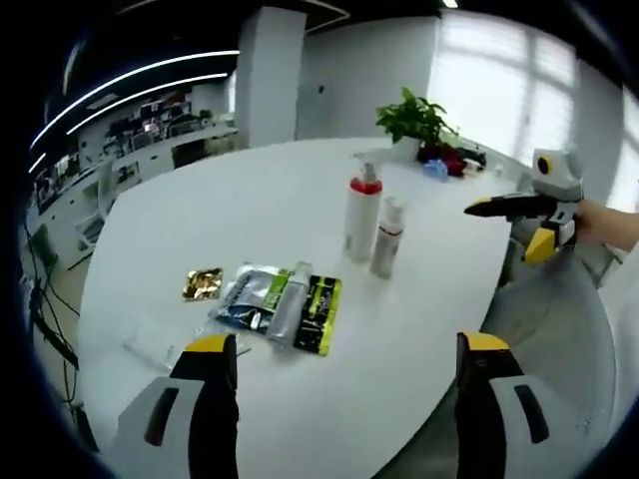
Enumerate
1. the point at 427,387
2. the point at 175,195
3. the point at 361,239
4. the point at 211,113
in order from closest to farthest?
the point at 427,387
the point at 361,239
the point at 175,195
the point at 211,113

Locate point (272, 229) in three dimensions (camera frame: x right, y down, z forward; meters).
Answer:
(-0.132, -0.034, 0.397)

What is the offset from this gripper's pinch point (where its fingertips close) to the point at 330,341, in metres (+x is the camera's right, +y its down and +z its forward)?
(-0.008, 0.061, 0.105)

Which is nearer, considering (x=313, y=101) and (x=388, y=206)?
(x=388, y=206)

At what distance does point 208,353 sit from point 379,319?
219 millimetres

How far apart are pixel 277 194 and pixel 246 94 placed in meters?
2.477

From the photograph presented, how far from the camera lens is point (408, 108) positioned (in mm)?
841

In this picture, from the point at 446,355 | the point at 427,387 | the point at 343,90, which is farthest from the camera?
the point at 343,90

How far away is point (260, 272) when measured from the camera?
0.990ft

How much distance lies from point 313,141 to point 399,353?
126.1 centimetres

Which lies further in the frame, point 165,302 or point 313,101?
point 313,101

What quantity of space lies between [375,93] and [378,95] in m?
0.054

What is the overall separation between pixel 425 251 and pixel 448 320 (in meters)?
0.157

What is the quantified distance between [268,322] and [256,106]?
9.042 ft

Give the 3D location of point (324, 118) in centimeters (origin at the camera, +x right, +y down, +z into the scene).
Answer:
(-23.1, -199.0, 285.7)

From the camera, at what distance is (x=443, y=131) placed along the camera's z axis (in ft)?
3.247

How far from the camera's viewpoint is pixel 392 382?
191mm

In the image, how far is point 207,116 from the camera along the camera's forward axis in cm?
374.7

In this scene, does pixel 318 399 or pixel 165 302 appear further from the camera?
pixel 165 302

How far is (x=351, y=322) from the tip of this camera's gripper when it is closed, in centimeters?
13.8

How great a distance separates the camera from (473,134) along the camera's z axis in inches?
65.58

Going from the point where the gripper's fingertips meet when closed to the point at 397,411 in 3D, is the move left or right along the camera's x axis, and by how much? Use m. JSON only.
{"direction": "right", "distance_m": 0.062}

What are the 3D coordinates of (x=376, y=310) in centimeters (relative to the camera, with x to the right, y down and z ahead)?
(4.9, 8.6, 27.0)

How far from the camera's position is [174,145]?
1483mm

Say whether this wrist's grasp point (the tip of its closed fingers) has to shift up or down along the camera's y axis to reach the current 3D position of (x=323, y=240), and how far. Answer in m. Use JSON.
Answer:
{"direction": "up", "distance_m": 0.060}

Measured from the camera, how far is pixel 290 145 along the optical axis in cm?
105.4

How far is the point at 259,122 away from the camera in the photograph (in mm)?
2229
